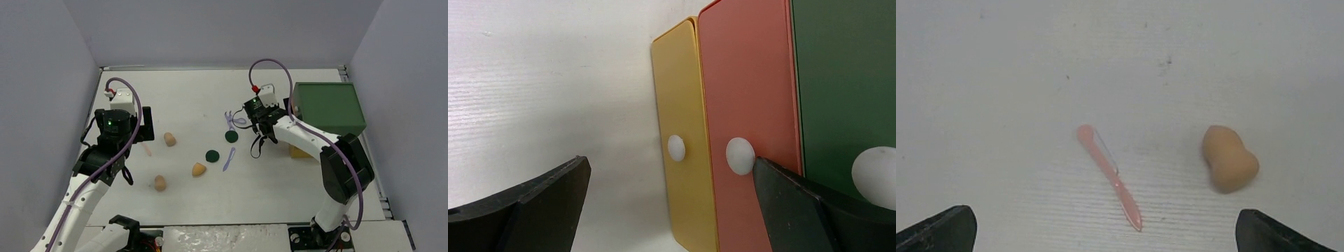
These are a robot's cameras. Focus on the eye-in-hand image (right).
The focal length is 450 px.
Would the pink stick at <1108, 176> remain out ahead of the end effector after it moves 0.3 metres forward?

no

